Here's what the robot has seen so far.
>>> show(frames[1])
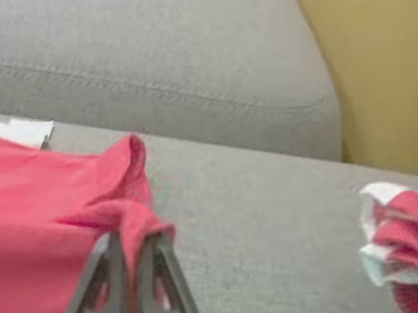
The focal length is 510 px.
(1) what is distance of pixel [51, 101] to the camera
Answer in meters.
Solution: Its depth is about 0.395 m.
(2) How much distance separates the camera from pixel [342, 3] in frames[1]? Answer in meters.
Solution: I'd say 0.634 m.
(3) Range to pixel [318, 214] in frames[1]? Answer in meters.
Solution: About 0.248 m from the camera.
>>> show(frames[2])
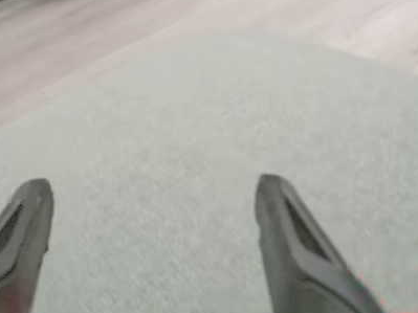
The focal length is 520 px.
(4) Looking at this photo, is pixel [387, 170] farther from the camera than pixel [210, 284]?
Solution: yes
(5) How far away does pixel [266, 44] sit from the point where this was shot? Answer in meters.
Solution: Around 0.511 m.
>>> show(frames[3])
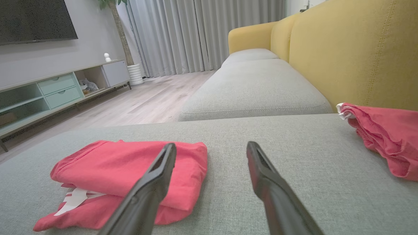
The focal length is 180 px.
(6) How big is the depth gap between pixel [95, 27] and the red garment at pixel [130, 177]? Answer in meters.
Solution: Something like 2.580 m.
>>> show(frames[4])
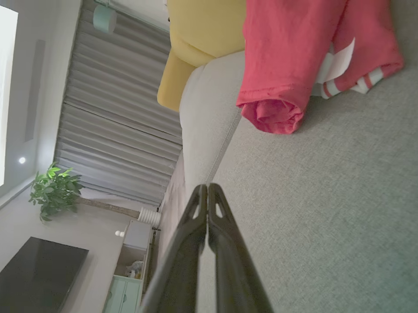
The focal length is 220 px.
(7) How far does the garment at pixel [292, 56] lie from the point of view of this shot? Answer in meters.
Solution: It's roughly 0.182 m from the lens.
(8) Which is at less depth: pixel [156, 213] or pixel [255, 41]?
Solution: Closer: pixel [255, 41]
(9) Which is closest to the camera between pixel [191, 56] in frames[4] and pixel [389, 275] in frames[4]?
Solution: Pixel [389, 275] in frames[4] is the nearer one.
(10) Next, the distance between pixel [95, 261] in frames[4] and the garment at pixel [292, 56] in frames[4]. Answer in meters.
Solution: Looks like 3.162 m.
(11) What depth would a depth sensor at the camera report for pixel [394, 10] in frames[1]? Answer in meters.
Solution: 0.512 m.
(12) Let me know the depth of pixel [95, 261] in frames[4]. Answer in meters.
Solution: Its depth is about 2.579 m.
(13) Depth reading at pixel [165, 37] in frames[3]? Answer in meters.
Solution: Estimated at 3.666 m.
